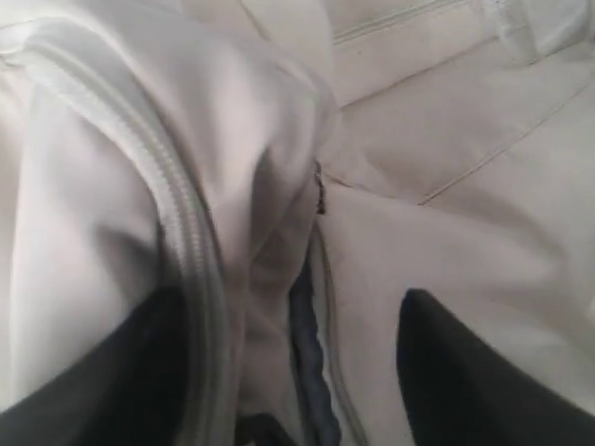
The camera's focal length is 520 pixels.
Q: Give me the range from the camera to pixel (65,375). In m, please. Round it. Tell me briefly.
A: From where the picture was taken, pixel (65,375) is about 0.08 meters away.
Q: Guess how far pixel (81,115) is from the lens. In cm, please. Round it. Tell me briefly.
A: Seen from the camera, pixel (81,115) lies at a depth of 13 centimeters.
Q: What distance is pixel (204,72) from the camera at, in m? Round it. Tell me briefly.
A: The distance between the lens and pixel (204,72) is 0.14 meters.
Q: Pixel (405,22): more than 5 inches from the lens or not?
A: yes
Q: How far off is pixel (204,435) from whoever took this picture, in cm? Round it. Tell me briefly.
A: Relative to the camera, pixel (204,435) sits at a depth of 12 centimeters.
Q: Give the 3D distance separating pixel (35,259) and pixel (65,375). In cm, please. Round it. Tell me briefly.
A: The distance of pixel (35,259) from pixel (65,375) is about 6 centimeters.
